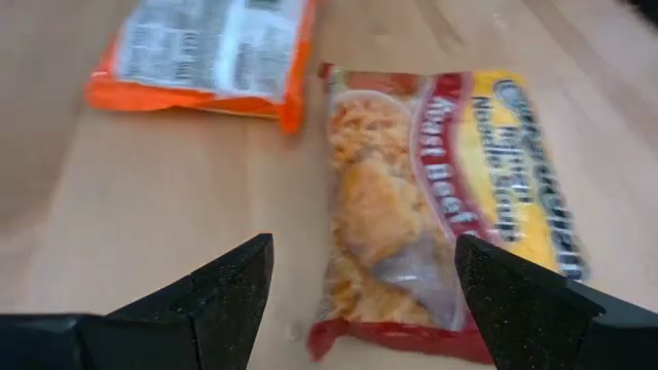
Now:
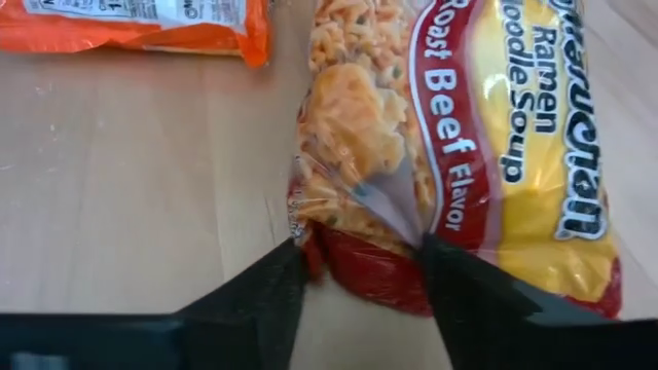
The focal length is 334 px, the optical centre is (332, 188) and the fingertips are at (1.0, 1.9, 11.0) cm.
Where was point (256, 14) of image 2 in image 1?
[293, 91]
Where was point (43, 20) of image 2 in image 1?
[126, 86]
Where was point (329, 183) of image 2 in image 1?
[355, 265]
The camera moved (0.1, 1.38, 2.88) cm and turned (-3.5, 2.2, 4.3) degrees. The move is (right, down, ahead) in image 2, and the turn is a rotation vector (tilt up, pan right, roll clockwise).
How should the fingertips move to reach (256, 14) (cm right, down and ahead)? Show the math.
Match in image 1: (293, 91)
Lens distortion: small
With the camera's turn undone = (293, 91) rotated by (3.5, -2.2, -4.3) degrees = (271, 72)
Parallax in y = 72 - 14 = 58 px
Pixels from centre = 72 - 188 = -116 px
Depth = (focal length * move down - pixels from centre * move ahead) / parallax = (334 * 1.38 - (-116) * 2.88) / 58 = (460.92 - (-334.08)) / 58 = 795 / 58 = 13.7 cm
Right of the camera = (x - centre x) * depth / focal length = (256 - 332) * 13.7 / 334 = -3.1 cm
Down from the camera = (y - centre y) * depth / focal length = (14 - 188) * 13.7 / 334 = -7.1 cm
From the fingertips = (right, down, depth) - fingertips = (-3.1, -7.1, 13.7) - (1.0, 1.9, 11.0) = (-4.1, -9.0, 2.7) cm
Between the fingers? no
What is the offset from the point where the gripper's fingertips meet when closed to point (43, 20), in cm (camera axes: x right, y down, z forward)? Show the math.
Match in image 1: (126, 86)
Lens distortion: small
With the camera's turn undone = (126, 86) rotated by (3.5, -2.2, -4.3) degrees = (95, 77)
Parallax in y = 77 - 20 = 57 px
Pixels from centre = 77 - 188 = -111 px
Depth = (focal length * move down - pixels from centre * move ahead) / parallax = (334 * 1.38 - (-111) * 2.88) / 57 = (460.92 - (-319.68)) / 57 = 780.6 / 57 = 13.7 cm
Right of the camera: about -12.0 cm
Down from the camera: about -7.0 cm
From the fingertips = (right, down, depth) - fingertips = (-12.0, -7.0, 13.7) - (1.0, 1.9, 11.0) = (-13.0, -8.9, 2.7) cm
Between the fingers? no
